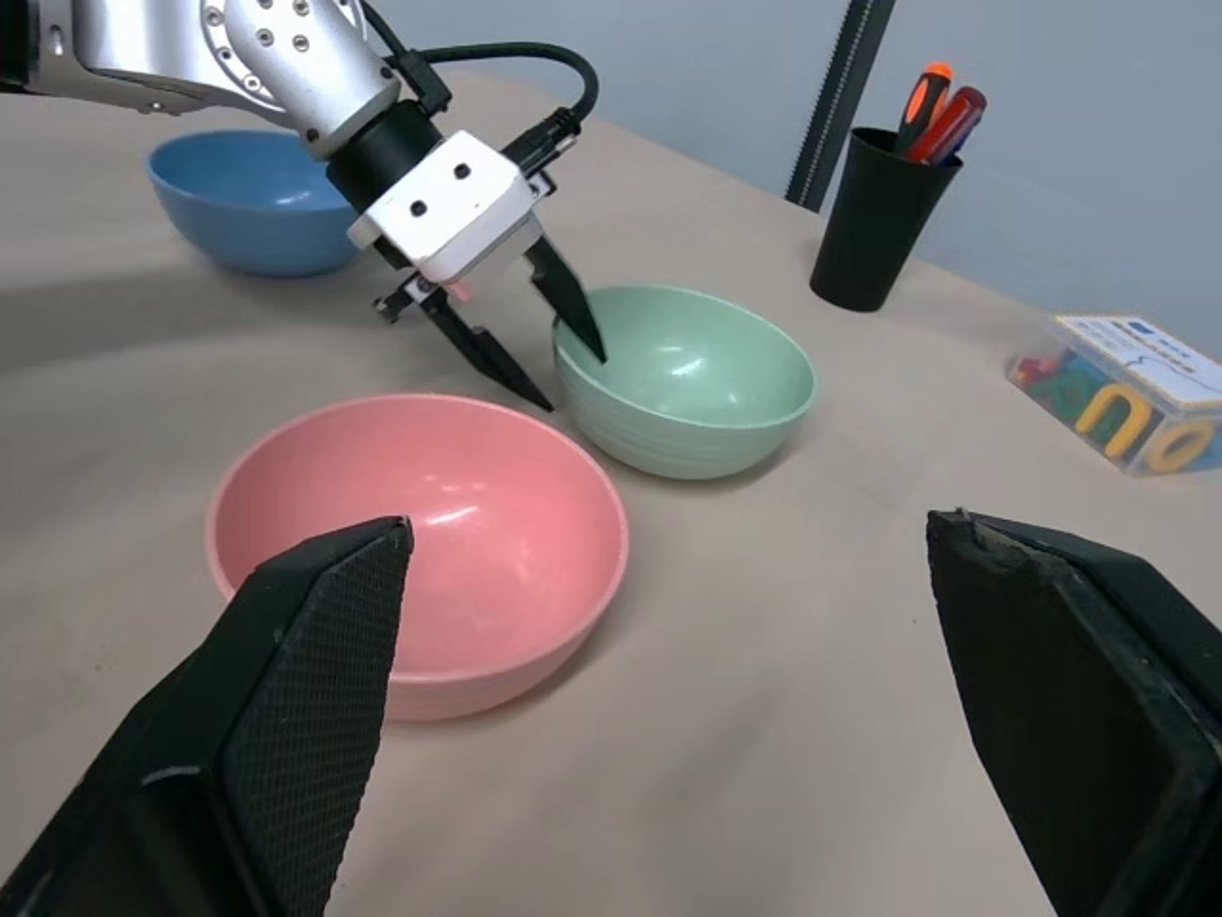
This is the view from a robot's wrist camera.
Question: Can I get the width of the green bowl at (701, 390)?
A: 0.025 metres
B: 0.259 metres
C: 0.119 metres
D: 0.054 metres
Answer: C

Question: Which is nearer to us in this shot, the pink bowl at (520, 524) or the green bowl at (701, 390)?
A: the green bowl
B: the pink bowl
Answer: B

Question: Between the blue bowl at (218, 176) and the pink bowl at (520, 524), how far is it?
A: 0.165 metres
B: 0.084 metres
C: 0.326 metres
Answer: C

